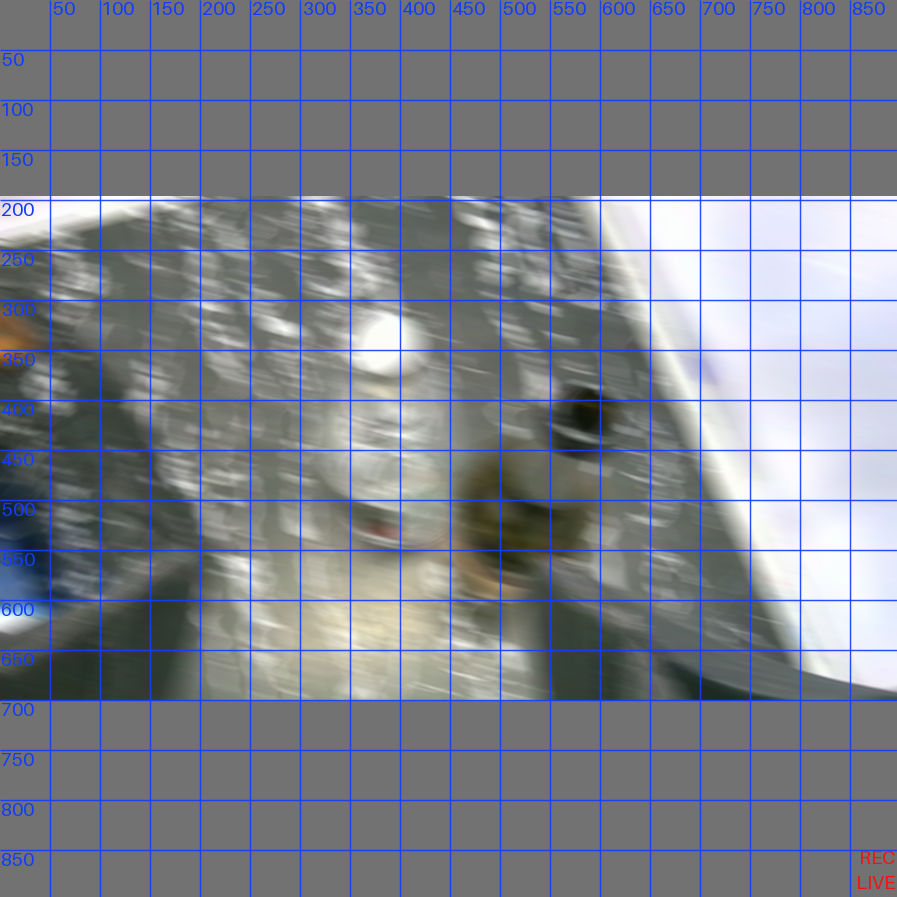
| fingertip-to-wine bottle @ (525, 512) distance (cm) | 15.2 |
